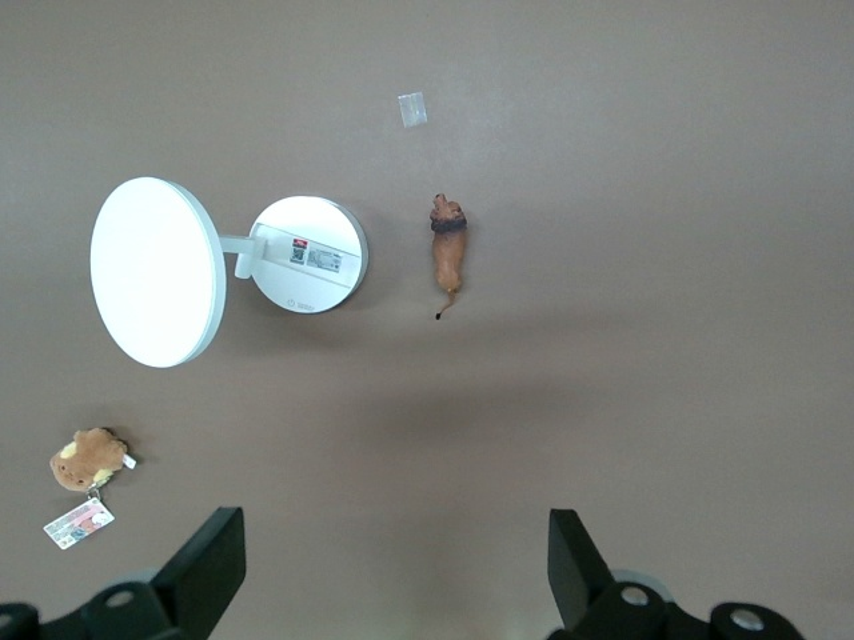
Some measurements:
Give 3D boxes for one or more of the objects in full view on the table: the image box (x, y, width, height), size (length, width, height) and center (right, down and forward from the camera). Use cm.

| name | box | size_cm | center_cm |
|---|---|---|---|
| white round lamp | [91, 177, 277, 191] | [14.4, 11.4, 25.9] | [-14.3, -4.7, 42.8] |
| brown plush keychain | [430, 193, 37, 127] | [12.2, 3.1, 7.1] | [2.2, -5.9, 51.0] |

